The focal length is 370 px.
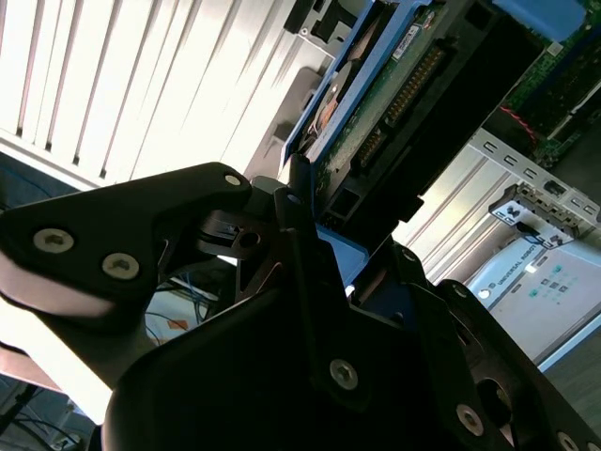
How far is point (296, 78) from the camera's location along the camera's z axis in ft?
1.447

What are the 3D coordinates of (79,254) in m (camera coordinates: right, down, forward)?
(-0.041, 0.006, 0.069)

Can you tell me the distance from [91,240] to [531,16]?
0.369 ft

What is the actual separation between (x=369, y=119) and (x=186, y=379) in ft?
0.310

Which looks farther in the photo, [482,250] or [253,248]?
[482,250]

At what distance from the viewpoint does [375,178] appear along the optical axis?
0.120 m

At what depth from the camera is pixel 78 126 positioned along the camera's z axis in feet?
1.630

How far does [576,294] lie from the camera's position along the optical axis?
0.543 metres

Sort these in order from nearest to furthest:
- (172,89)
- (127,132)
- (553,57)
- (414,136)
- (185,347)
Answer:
(185,347)
(414,136)
(553,57)
(172,89)
(127,132)

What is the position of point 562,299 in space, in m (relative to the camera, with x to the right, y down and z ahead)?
(0.392, 0.113, 0.549)

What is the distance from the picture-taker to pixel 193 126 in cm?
48.6

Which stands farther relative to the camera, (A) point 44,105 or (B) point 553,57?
(A) point 44,105

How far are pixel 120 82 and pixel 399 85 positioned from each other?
45.8 centimetres

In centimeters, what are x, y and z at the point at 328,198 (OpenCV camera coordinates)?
(1.0, -0.8, 12.8)

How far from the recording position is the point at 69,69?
460mm

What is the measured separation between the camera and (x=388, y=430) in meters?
0.068

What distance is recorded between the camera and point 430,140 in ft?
0.366

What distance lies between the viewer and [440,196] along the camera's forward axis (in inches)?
20.07

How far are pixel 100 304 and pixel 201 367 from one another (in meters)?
0.021

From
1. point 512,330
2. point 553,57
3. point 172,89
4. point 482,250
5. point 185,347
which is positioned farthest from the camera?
point 512,330

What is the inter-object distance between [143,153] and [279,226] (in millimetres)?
466

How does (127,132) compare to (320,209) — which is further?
(127,132)

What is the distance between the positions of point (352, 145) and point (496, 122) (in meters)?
0.231
